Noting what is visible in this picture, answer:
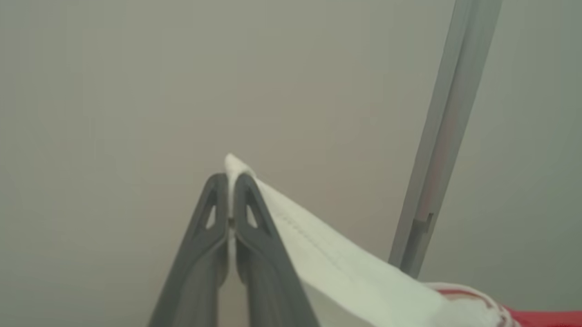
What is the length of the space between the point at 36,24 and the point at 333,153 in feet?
1.172

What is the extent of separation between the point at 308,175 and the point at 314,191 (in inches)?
0.99

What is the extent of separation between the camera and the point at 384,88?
0.421m

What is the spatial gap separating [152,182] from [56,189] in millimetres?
105

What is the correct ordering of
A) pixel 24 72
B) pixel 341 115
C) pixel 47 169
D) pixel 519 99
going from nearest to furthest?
pixel 24 72 → pixel 47 169 → pixel 341 115 → pixel 519 99

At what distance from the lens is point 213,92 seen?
0.379m

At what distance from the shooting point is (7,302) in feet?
1.138

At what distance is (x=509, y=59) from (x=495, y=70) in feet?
0.067

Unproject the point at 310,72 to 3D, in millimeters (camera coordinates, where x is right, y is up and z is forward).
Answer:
(22, 105, 394)

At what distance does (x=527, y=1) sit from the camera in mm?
417

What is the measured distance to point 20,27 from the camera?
0.286 metres

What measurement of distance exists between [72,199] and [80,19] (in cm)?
19.5

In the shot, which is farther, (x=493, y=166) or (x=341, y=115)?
(x=493, y=166)

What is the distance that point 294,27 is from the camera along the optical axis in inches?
14.57

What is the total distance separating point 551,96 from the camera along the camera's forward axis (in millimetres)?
478

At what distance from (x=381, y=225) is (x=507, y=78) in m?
0.241

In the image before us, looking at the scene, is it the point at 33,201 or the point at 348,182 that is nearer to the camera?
the point at 33,201

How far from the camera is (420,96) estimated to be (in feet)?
1.421

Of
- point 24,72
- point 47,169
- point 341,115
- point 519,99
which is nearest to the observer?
point 24,72

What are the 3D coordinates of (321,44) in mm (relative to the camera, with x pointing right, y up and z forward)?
(34, 133, 384)

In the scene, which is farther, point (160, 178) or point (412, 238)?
point (412, 238)

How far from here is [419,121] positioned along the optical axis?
1.461 feet

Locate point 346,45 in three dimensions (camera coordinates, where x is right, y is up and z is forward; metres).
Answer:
(0.062, 0.132, 0.391)
